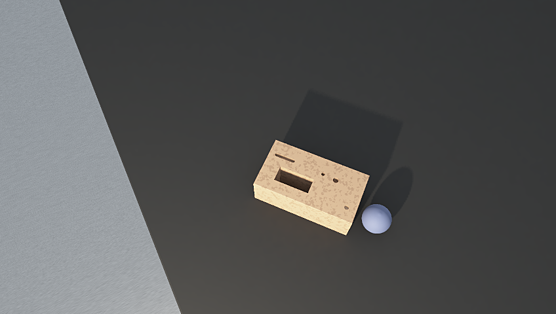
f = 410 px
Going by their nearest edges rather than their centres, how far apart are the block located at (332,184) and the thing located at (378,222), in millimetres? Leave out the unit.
9
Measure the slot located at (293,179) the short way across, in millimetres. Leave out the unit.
19
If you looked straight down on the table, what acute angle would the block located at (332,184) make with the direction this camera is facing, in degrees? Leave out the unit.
67
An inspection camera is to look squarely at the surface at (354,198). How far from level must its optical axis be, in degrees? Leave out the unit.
90
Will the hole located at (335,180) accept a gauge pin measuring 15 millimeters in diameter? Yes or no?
No.
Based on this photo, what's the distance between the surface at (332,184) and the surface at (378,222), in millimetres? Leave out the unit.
69
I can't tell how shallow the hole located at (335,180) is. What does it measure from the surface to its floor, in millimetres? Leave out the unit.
7
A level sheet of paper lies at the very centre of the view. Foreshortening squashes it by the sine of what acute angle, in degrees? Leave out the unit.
62
